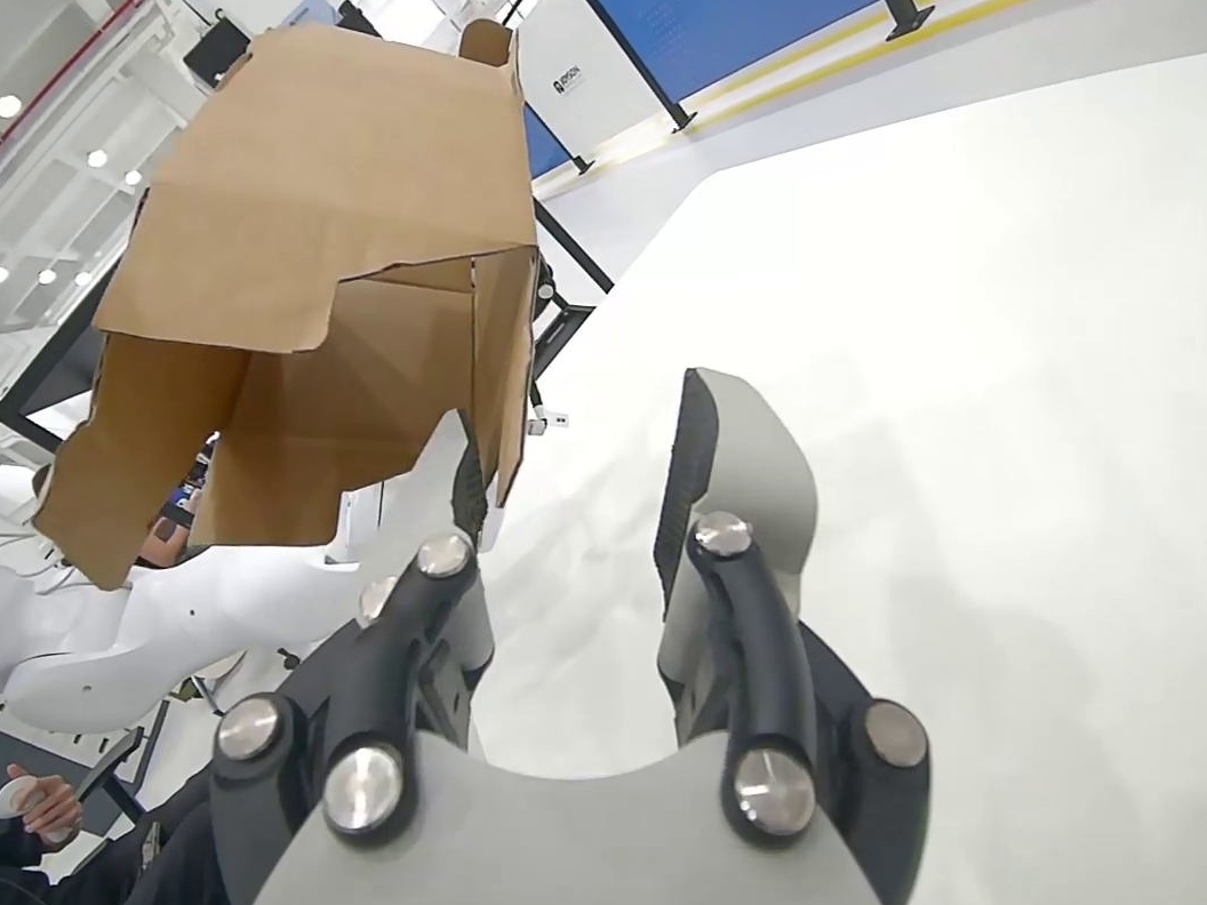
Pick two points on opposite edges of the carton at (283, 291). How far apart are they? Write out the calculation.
Actual size ≈ 15.0 cm
Edges: (278, 30), (288, 544)
Apparent size = √((288 - 278)² + (544 - 30)²) = 514 px
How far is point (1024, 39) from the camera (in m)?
1.421
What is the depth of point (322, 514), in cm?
17.3
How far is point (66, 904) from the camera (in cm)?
66.4
